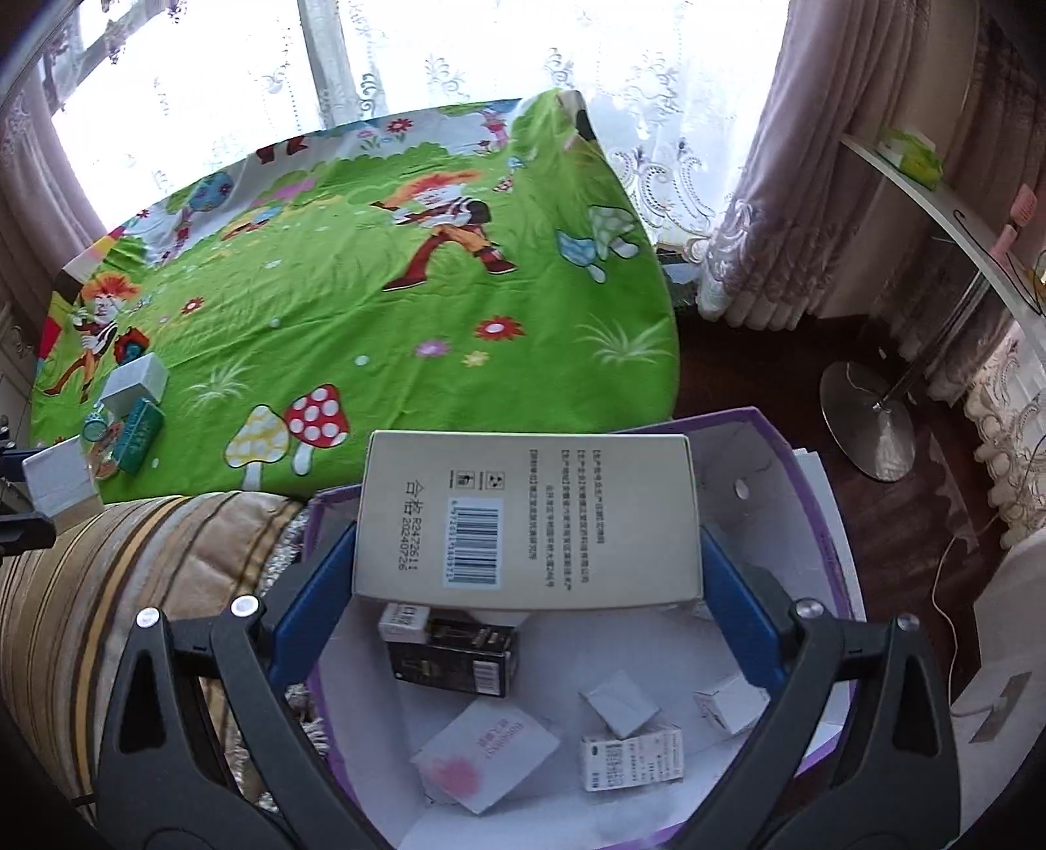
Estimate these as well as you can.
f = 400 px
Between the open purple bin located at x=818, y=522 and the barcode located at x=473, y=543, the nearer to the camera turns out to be the barcode.
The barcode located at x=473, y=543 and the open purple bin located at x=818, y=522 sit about 22 cm from each other.
